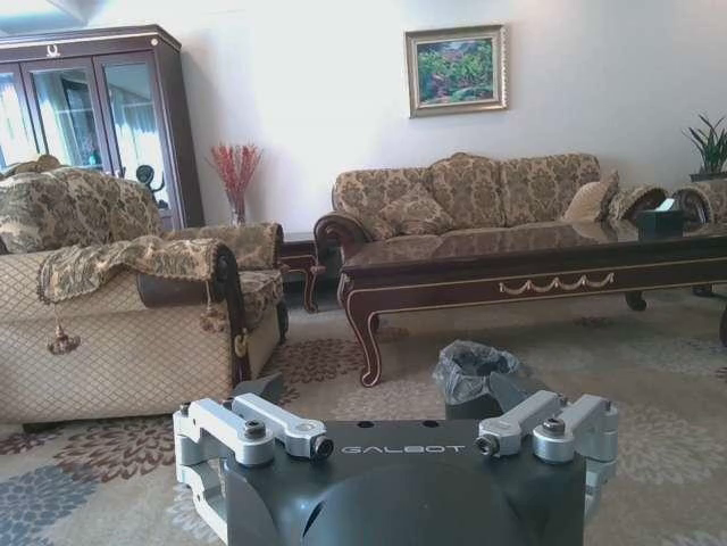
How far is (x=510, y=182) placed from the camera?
345.5cm

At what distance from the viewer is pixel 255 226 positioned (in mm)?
2410

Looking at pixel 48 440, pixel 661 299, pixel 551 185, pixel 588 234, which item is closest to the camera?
pixel 48 440

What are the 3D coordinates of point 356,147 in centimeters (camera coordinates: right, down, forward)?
(-7.8, -109.0, 371.7)

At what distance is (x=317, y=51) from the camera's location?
140.45 inches

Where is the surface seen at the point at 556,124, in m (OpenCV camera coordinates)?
(1.571, -1.273, 3.681)

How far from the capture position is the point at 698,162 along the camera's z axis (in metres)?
3.718

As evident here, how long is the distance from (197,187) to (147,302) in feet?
8.135

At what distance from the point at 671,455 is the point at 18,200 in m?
2.174

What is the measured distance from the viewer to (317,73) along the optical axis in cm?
360.0

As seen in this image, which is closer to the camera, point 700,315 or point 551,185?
point 700,315

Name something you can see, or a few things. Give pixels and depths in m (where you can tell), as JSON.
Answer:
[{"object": "trash bin", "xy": [476, 377]}, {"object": "table", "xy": [511, 256], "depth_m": 1.729}]

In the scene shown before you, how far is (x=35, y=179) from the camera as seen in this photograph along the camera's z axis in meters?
1.586

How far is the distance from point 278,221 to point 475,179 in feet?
5.355

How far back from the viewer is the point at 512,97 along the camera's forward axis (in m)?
3.641

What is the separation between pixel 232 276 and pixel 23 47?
2963mm

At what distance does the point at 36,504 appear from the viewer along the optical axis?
1254mm
